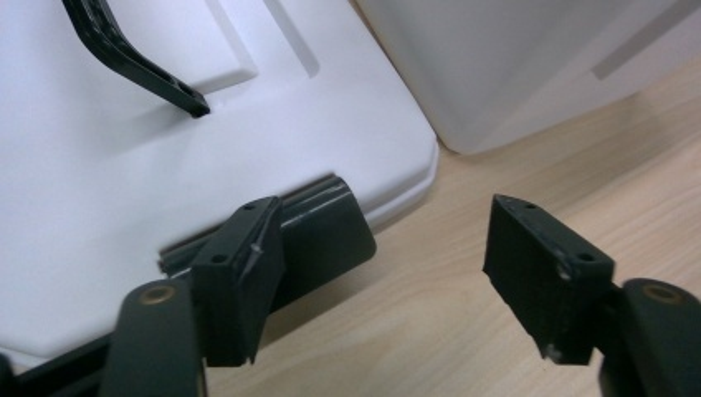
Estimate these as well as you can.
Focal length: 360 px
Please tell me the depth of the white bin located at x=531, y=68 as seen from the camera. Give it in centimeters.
From the lens, the white bin located at x=531, y=68 is about 12.5cm away.
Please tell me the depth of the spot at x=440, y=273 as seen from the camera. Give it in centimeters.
From the lens, the spot at x=440, y=273 is about 16.6cm away.
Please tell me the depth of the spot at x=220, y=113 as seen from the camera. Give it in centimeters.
From the lens, the spot at x=220, y=113 is about 15.3cm away.
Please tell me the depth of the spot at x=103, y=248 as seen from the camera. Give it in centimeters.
From the lens, the spot at x=103, y=248 is about 12.7cm away.
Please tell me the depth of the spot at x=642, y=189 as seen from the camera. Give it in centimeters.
From the lens, the spot at x=642, y=189 is about 20.4cm away.
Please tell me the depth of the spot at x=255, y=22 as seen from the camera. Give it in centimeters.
From the lens, the spot at x=255, y=22 is about 17.2cm away.
